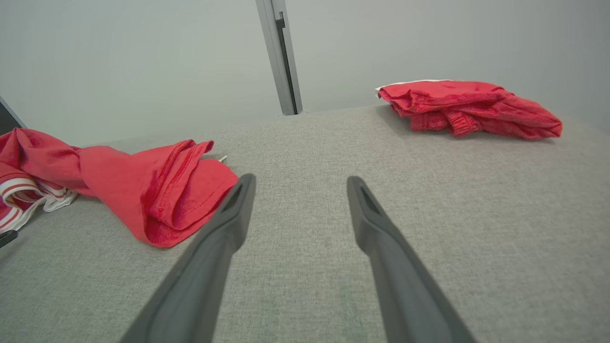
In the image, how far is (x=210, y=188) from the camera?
216 mm

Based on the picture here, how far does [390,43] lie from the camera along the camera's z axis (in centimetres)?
55.6

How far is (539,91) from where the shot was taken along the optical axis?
587 millimetres

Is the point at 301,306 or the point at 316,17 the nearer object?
the point at 301,306

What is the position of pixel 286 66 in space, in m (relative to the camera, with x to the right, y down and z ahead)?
(-0.045, -0.271, 0.623)

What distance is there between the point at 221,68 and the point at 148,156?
18.01 inches

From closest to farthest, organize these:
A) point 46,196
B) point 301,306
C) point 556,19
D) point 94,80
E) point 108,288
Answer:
point 301,306 < point 108,288 < point 46,196 < point 556,19 < point 94,80

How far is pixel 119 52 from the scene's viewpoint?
620mm

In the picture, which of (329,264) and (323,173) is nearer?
(329,264)

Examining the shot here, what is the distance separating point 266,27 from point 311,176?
0.488 m

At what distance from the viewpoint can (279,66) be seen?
61.7 cm

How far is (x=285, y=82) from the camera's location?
25.22 inches

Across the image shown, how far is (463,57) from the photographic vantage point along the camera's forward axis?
559mm

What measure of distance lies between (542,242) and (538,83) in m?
0.676

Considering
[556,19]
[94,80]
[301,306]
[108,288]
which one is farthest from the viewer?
[94,80]

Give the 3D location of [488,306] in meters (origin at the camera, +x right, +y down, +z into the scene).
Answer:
(0.105, 0.079, 0.127)

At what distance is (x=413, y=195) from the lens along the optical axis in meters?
0.198

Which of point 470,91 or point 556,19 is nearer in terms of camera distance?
point 470,91

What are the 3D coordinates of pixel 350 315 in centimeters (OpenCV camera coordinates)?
(2.8, 8.7, 13.5)

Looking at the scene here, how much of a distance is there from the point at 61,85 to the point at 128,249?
0.844m

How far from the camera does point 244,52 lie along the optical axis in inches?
23.48

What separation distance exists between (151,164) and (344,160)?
0.663ft

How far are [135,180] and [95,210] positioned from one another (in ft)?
0.245
